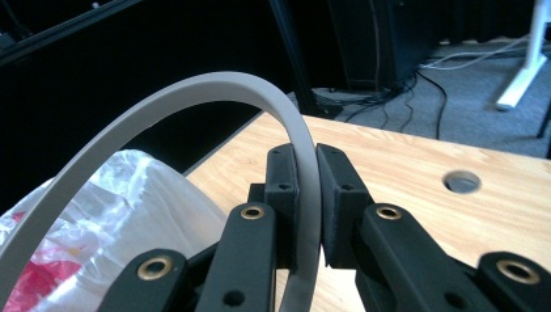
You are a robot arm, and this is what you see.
viewer distance to the point at x=550, y=182 (millimetres):
388
farthest of the point at x=411, y=57 and the point at x=340, y=206:
point at x=411, y=57
depth of the point at x=334, y=102 (millimetres):
1834
the point at x=357, y=186 depth estimate (millimetres):
78
more distant of the point at x=176, y=70 / the point at x=126, y=29:
point at x=176, y=70
